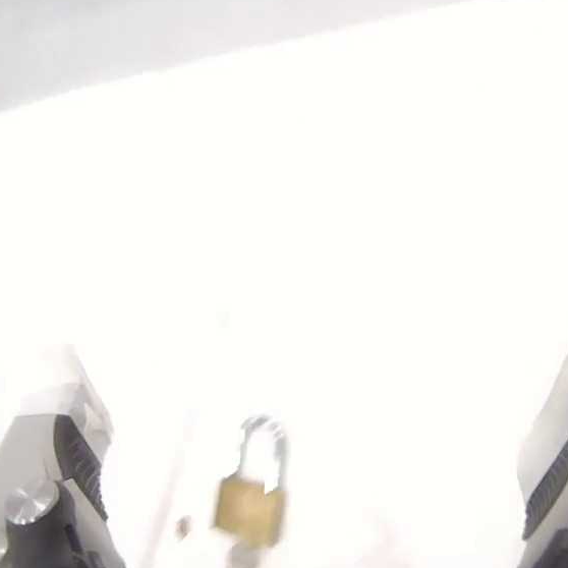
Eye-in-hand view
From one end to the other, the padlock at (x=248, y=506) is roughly 8 cm.
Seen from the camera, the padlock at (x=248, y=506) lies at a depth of 31 cm.
